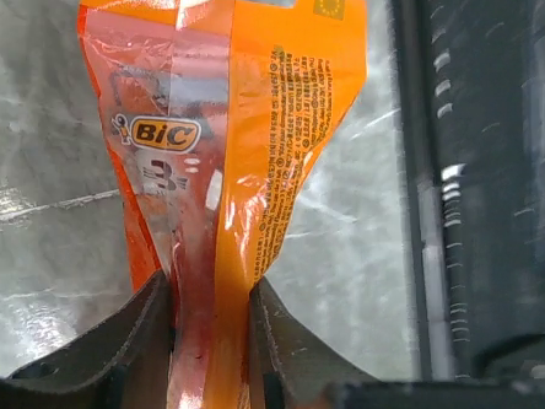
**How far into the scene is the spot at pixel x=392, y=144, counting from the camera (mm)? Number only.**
250

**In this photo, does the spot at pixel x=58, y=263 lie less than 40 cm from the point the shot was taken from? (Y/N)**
Y

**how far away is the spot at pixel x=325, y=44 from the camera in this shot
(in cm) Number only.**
12.5

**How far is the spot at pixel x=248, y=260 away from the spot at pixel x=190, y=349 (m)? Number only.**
0.030

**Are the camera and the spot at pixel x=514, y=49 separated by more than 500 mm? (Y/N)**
N

